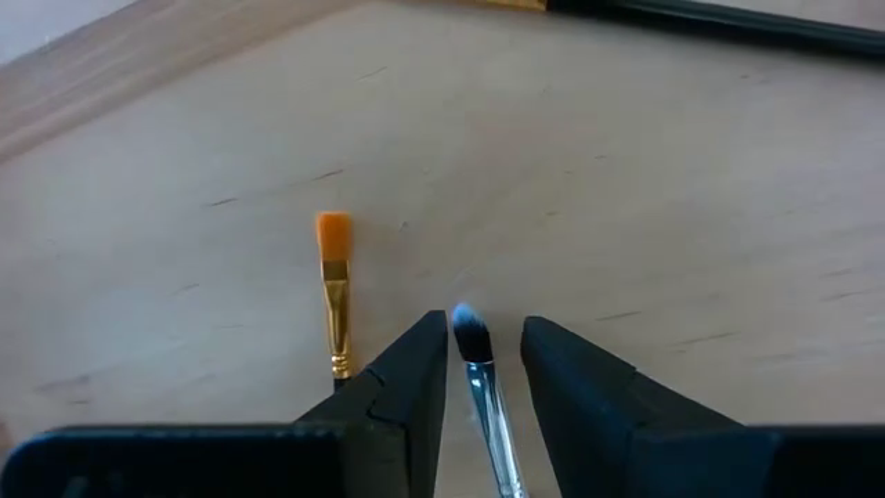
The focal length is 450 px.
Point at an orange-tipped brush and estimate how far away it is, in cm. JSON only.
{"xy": [333, 282], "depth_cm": 11.2}
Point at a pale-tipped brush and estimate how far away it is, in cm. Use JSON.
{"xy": [476, 367], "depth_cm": 11.0}
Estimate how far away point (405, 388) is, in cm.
6.8
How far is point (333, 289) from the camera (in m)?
0.113
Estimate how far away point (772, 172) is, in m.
0.096
